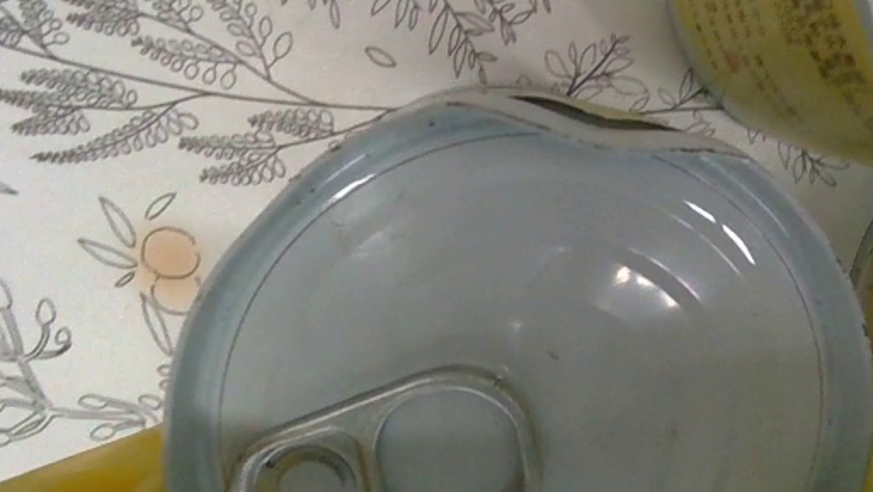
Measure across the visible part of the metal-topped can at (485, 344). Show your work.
Real size ≈ 7.5 cm
Edges: (179, 344), (867, 344)
Apparent size = 867 − 179 = 688 px
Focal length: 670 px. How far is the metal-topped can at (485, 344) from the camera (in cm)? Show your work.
Distance = focal length × real size ÷ apparent size = 670 × 7.5 ÷ 688 = 7.3 cm
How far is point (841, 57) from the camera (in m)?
0.073
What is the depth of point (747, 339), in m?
0.073
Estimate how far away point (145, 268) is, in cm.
12.5
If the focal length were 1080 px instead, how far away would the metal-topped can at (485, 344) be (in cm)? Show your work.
Distance = focal length × real size ÷ apparent size = 1080 × 7.5 ÷ 688 = 11.8 cm
